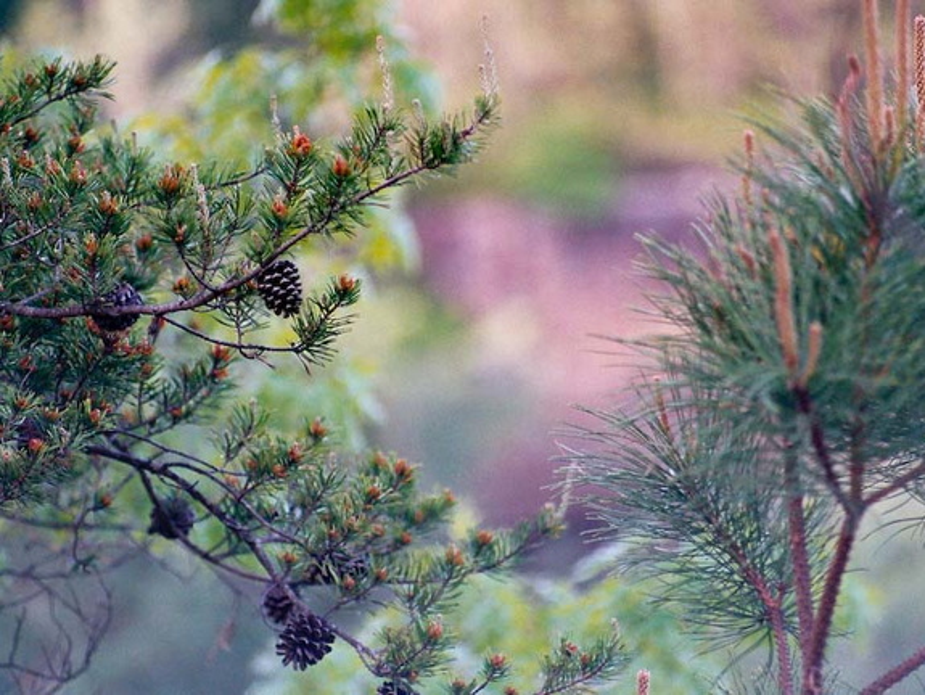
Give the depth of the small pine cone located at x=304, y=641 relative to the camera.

5.2 ft

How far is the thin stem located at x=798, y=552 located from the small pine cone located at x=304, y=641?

1.4 ft

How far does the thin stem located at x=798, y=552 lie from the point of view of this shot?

4.6 ft

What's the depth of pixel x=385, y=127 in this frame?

4.8 ft

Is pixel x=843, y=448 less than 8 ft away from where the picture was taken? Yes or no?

Yes

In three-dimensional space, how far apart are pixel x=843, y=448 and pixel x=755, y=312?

0.4 ft

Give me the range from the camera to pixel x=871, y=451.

4.4 ft

